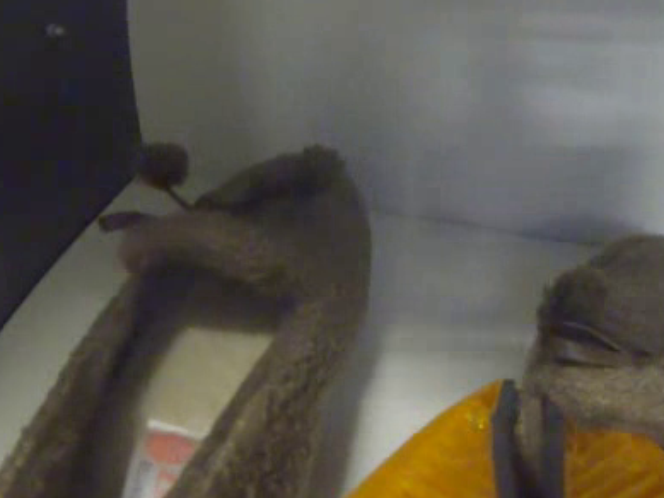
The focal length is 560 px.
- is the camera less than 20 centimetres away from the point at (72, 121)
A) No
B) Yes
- A
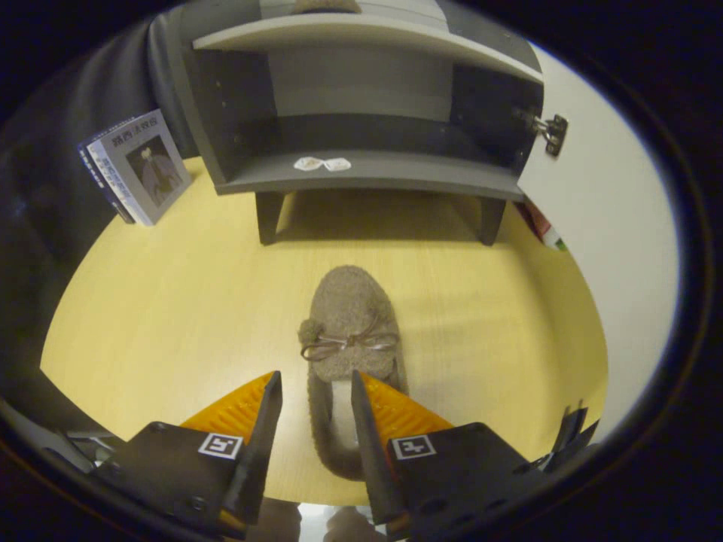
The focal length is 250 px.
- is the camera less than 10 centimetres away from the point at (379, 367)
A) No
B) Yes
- A
